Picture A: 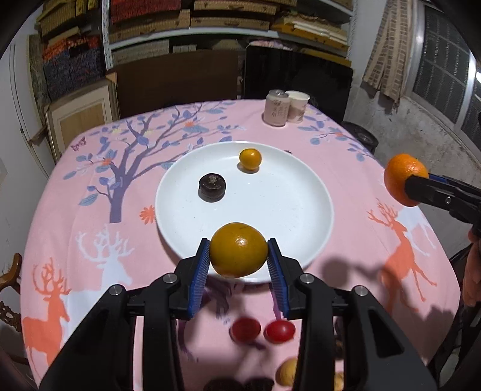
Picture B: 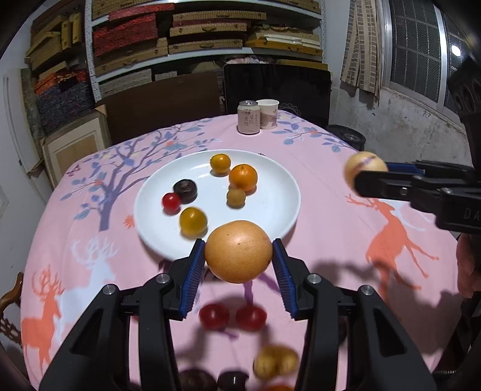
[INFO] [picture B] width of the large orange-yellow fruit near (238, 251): 1.7 inches
